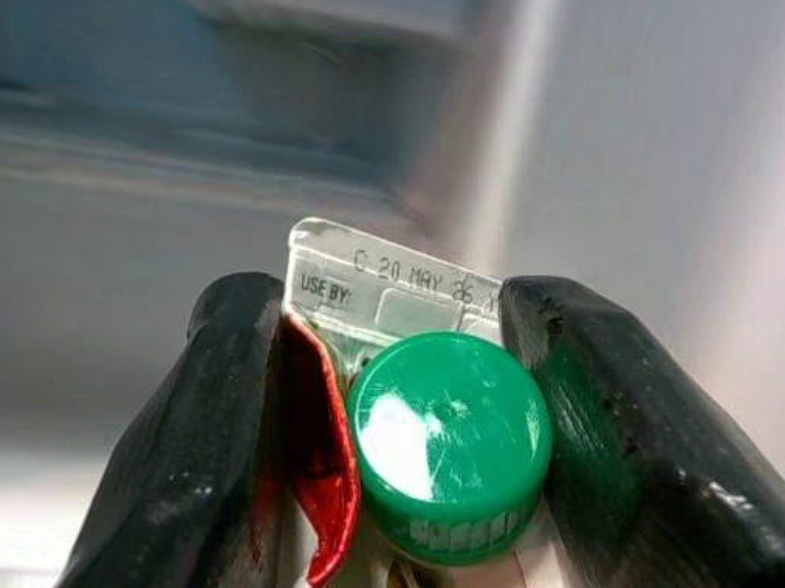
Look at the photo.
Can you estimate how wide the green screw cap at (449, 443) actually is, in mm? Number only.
23
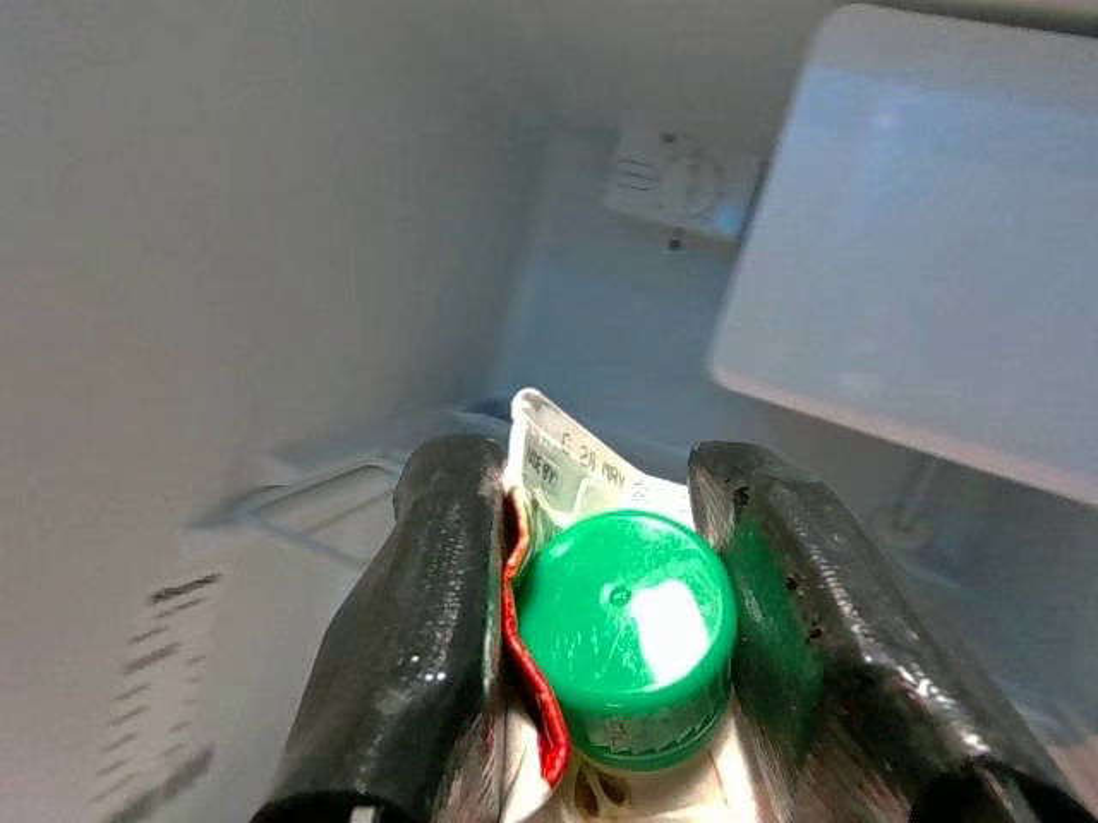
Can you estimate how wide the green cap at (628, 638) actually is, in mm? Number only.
23
